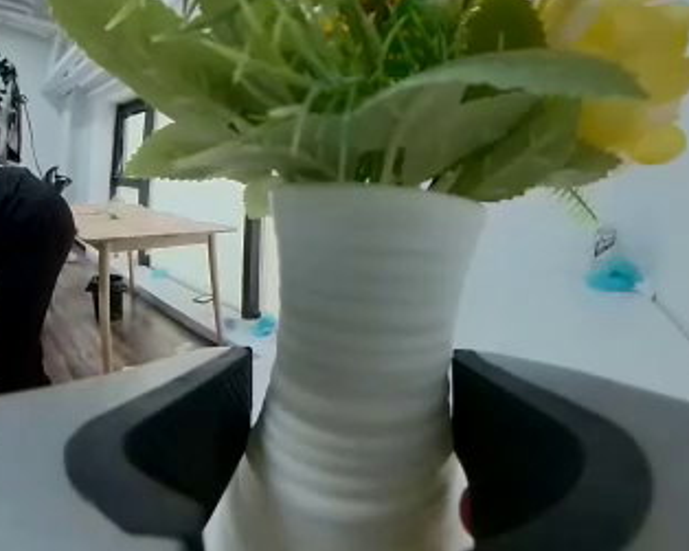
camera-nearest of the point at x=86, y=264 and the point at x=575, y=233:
The point at x=575, y=233.
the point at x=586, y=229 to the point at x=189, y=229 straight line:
1.5 meters.
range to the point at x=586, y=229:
0.8 meters.
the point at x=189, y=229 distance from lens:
1.4 meters.
